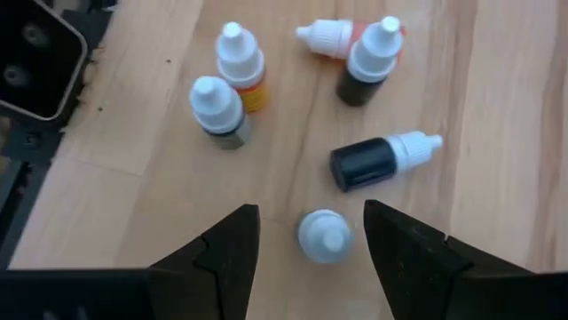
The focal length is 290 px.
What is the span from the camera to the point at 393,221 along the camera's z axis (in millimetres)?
82

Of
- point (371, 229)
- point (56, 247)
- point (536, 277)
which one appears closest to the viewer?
point (536, 277)

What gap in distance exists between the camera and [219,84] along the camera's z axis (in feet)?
0.31

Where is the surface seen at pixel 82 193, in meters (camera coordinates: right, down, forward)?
(-0.093, 0.014, 0.131)

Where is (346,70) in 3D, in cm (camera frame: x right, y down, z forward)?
(2.5, -3.8, 11.9)

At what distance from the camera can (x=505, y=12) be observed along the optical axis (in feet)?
0.49

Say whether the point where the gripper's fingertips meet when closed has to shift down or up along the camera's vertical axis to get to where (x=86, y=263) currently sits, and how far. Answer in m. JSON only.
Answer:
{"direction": "down", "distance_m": 0.026}

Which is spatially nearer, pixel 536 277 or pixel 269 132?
pixel 536 277

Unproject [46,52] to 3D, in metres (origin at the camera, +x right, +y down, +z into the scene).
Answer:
(-0.098, -0.045, 0.117)

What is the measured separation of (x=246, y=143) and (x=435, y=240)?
9.0cm

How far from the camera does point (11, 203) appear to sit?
0.13m

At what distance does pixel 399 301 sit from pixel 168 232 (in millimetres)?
97

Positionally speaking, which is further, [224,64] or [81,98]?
[81,98]

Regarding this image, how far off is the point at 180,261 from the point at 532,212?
5.95 inches

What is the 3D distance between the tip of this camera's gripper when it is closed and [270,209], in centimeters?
2.7

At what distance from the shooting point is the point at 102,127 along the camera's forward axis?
0.14 metres

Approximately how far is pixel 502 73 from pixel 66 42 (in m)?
0.20

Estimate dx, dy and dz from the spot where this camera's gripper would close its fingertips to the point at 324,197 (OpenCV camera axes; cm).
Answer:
(0.7, -0.2, 2.1)

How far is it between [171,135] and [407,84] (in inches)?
4.60

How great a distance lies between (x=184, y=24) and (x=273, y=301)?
14.1cm

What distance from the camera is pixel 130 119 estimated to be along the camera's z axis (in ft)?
0.45

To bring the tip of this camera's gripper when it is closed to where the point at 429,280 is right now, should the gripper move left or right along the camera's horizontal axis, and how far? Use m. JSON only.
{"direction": "right", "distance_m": 0.022}

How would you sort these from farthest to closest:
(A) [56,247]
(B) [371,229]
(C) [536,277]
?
1. (A) [56,247]
2. (B) [371,229]
3. (C) [536,277]

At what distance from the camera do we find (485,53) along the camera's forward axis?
14.4 centimetres

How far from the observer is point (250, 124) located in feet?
0.44

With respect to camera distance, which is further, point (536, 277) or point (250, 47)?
point (250, 47)

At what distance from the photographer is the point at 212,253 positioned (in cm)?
6.6
